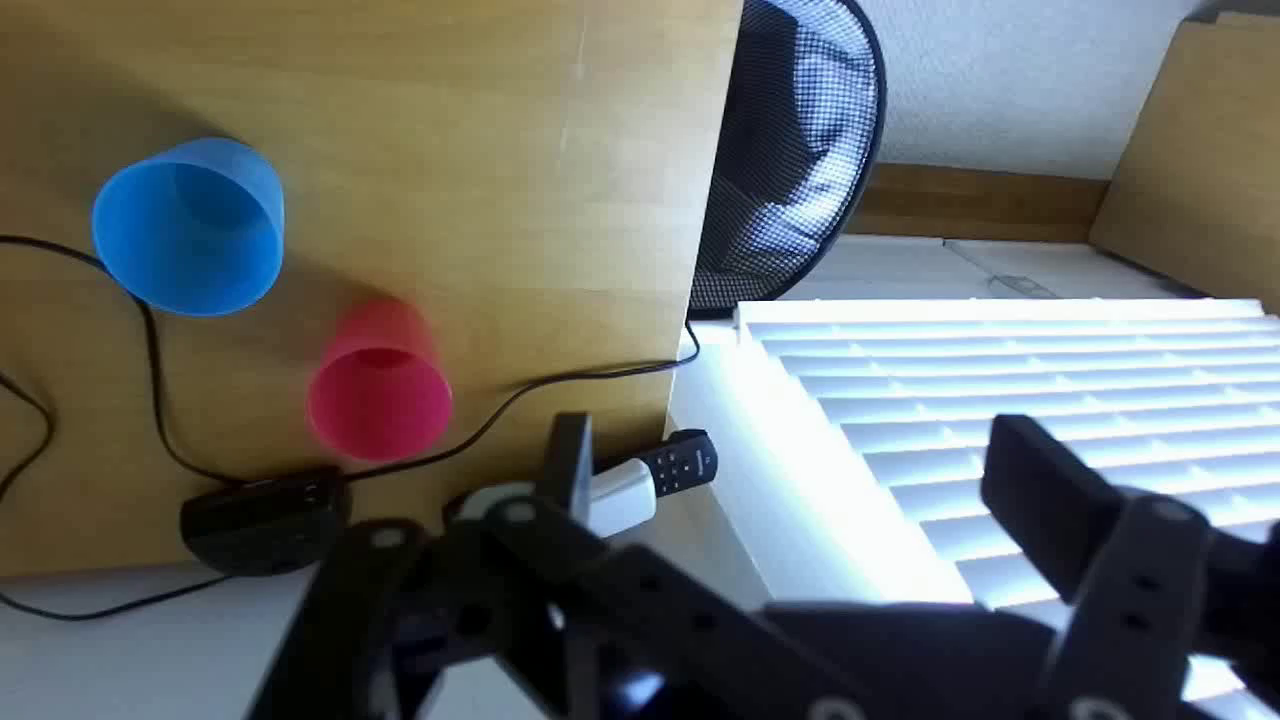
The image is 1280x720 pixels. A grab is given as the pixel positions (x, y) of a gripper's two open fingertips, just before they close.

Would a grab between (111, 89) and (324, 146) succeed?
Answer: No

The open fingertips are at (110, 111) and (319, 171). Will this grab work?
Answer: No

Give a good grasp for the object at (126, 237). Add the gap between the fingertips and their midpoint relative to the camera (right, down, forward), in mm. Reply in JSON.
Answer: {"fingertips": [[100, 169], [291, 270]], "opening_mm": 90, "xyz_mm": [-218, -69, 362]}

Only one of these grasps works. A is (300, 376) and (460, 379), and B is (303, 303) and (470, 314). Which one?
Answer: A

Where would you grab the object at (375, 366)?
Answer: [[299, 379], [460, 383]]

